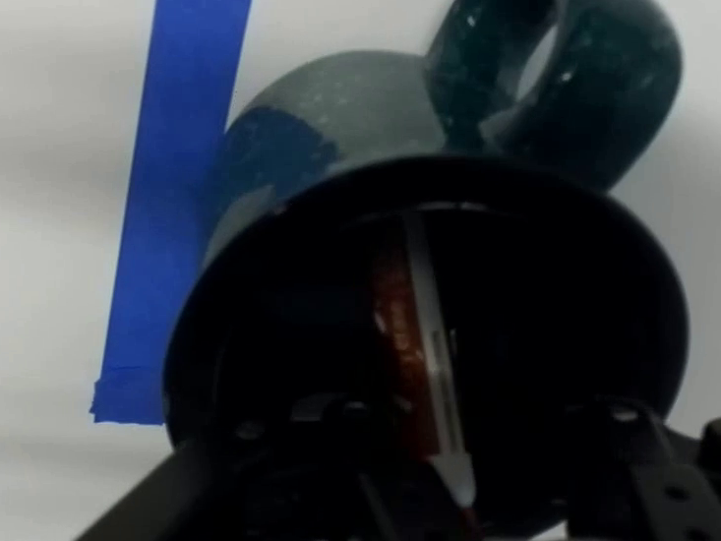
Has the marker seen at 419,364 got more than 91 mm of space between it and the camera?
yes
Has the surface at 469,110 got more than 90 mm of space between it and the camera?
yes
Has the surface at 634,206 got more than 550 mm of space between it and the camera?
no
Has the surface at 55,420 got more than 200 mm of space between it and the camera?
yes
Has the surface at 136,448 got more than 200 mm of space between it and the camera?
yes
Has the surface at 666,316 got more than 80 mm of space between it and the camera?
yes
